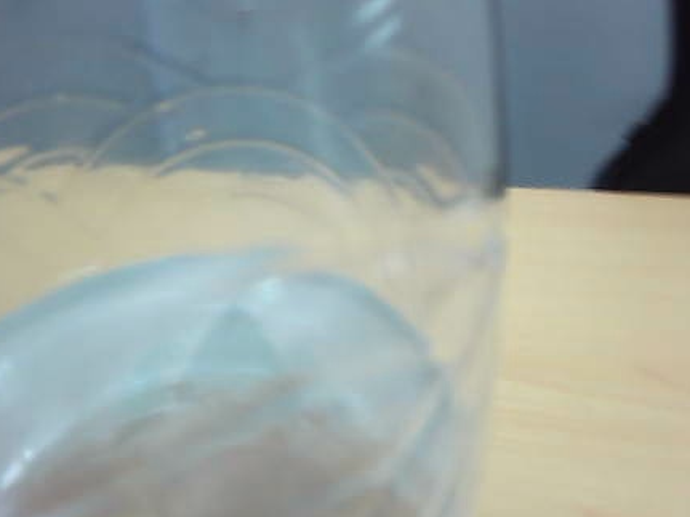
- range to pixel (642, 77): 1565 millimetres
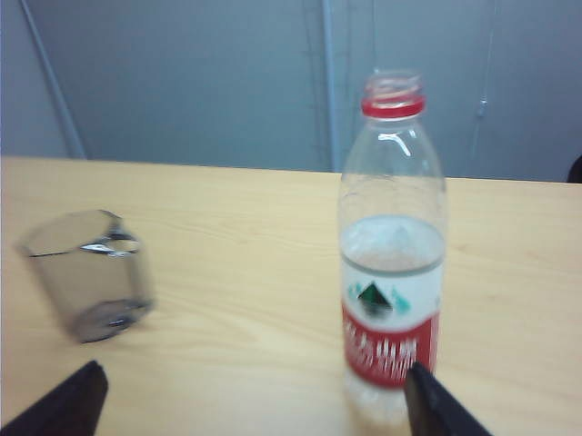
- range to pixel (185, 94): 2028 millimetres
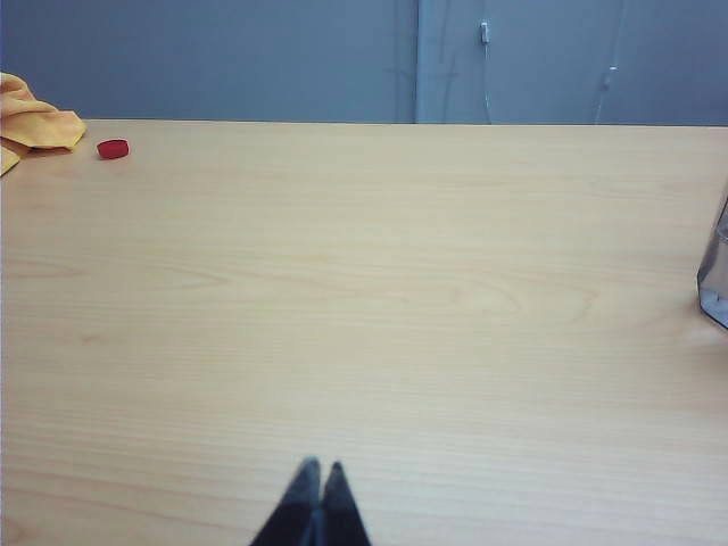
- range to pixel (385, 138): 645 millimetres
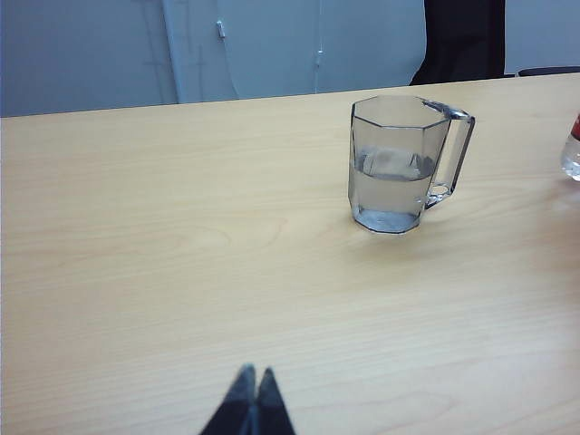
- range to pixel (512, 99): 682 millimetres
